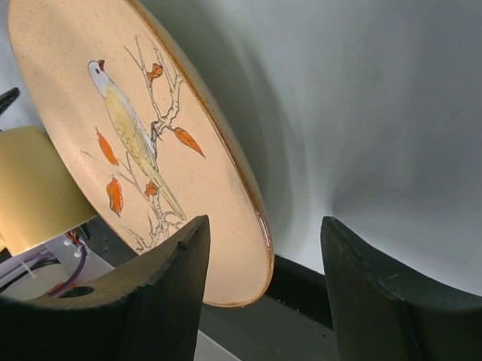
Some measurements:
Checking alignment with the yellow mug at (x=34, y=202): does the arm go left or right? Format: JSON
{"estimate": "left"}
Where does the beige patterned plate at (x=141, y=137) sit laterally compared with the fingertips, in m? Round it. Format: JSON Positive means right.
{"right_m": -0.07}
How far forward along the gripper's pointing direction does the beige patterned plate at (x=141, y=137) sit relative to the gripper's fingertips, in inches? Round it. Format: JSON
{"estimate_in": 3}
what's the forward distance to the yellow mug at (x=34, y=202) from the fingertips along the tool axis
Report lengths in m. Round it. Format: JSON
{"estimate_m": 0.10}
